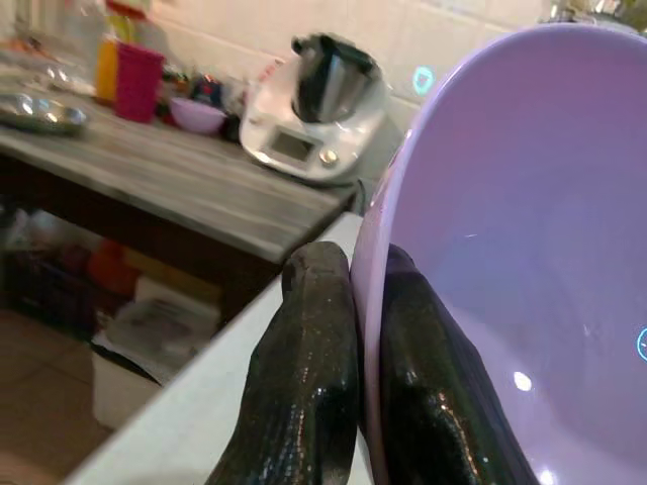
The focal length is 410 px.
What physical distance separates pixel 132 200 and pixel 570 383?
535mm

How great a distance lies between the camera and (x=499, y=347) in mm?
136

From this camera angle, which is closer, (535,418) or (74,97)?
(535,418)

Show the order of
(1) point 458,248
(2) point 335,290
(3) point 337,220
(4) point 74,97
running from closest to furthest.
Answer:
(2) point 335,290
(1) point 458,248
(3) point 337,220
(4) point 74,97

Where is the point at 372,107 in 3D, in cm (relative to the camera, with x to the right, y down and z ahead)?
(11.2, -29.0, 92.3)

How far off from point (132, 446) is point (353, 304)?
20.7 cm

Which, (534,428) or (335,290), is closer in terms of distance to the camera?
(335,290)

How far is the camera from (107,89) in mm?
1007

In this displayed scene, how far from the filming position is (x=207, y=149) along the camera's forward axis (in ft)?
3.120

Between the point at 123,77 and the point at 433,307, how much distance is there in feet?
3.410

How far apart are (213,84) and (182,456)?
109.5 centimetres

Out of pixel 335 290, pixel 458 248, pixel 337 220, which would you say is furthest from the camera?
pixel 337 220

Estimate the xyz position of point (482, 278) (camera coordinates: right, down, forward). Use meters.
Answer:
(0.053, 0.014, 0.134)

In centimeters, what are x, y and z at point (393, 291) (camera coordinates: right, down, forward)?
(1.2, 0.9, 6.9)

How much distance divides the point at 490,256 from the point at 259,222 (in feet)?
1.592

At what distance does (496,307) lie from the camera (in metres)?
0.136

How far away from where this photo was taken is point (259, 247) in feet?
1.701

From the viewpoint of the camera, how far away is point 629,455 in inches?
5.24

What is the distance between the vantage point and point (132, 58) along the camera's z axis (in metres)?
0.897

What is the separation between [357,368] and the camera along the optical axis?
2.43 inches

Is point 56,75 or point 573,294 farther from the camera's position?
point 56,75

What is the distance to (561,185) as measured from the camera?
0.441 ft

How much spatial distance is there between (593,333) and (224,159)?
85.6 centimetres
